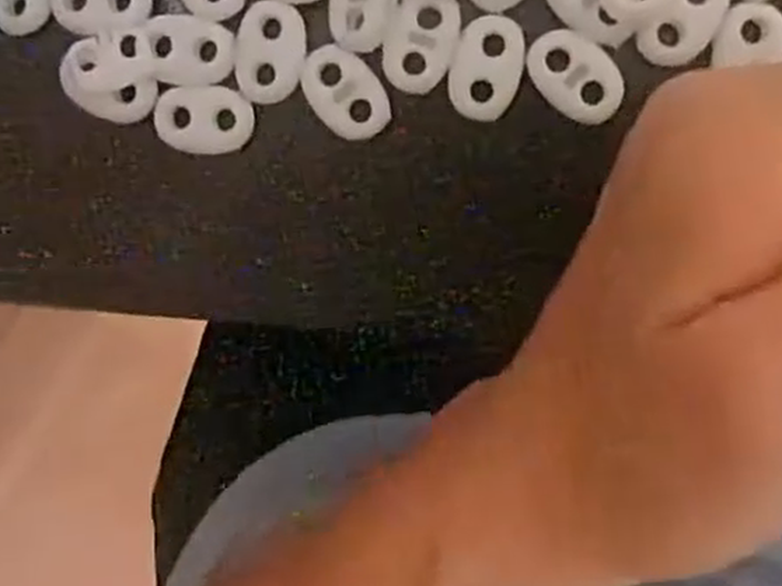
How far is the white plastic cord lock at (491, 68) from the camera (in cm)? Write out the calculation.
Endpoints: (504, 16), (471, 119)
Physical size ~ 2.4 cm
Size in the image = sqrt((504 - 471)**2 + (119 - 16)**2) = 108 px
Focal length ~ 980 px
Depth = focal length * physical size / size in the image = 980 * 2.4 / 108 = 21.8 cm
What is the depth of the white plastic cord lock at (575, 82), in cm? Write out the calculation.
Endpoints: (532, 43), (619, 108)
Physical size ~ 2.3 cm
Size in the image = sqrt((619 - 532)**2 + (108 - 43)**2) = 109 px
Depth = focal length * physical size / size in the image = 980 * 2.3 / 109 = 20.7 cm
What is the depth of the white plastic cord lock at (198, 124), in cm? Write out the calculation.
Endpoints: (153, 119), (255, 119)
Physical size ~ 2.3 cm
Size in the image = 255 - 153 = 102 px
Depth = focal length * physical size / size in the image = 980 * 2.3 / 102 = 22.1 cm
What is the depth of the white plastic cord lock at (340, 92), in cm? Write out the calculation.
Endpoints: (312, 51), (375, 135)
Physical size ~ 2.3 cm
Size in the image = sqrt((375 - 312)**2 + (135 - 51)**2) = 105 px
Depth = focal length * physical size / size in the image = 980 * 2.3 / 105 = 21.5 cm
